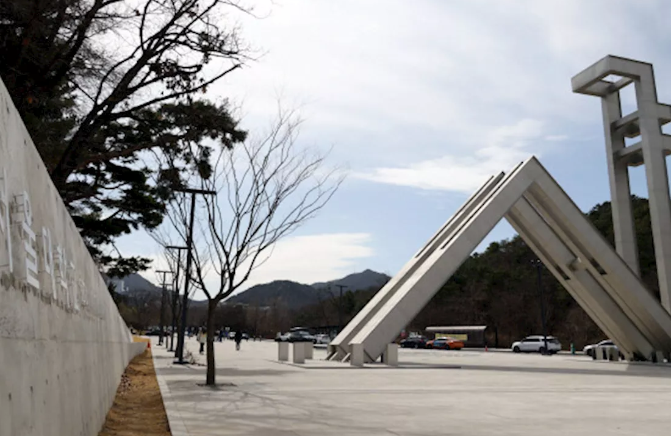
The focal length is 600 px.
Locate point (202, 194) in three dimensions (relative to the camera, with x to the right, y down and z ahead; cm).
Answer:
(-345, -62, 1569)

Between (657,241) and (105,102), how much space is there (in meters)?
25.2

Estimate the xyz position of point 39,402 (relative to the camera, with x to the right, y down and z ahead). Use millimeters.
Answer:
(-1921, 1196, 3910)

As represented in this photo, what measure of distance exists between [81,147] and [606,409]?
1083 cm

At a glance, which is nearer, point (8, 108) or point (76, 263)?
point (8, 108)

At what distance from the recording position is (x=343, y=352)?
22965 mm

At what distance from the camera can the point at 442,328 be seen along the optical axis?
2158 inches

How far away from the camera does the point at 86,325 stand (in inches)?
278

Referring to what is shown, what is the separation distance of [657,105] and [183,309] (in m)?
23.1

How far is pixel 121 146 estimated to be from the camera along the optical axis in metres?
17.1

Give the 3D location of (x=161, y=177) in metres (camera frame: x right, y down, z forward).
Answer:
(-4.26, -0.99, 14.80)

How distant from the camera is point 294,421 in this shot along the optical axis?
337 inches

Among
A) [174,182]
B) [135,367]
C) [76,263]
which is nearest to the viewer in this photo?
[76,263]

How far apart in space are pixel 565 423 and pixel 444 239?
55.8ft

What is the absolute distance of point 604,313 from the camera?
24.8m

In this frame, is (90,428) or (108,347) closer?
(90,428)

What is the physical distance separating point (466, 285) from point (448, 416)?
58.3m

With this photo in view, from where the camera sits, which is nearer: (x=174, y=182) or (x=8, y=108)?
(x=8, y=108)

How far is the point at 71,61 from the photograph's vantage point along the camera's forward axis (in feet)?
35.8

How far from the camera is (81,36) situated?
9.97 metres

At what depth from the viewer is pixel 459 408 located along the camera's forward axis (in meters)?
9.98

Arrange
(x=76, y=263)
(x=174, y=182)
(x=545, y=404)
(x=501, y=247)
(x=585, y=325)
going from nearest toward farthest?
(x=76, y=263) < (x=545, y=404) < (x=174, y=182) < (x=585, y=325) < (x=501, y=247)

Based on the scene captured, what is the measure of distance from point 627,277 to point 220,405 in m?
19.0
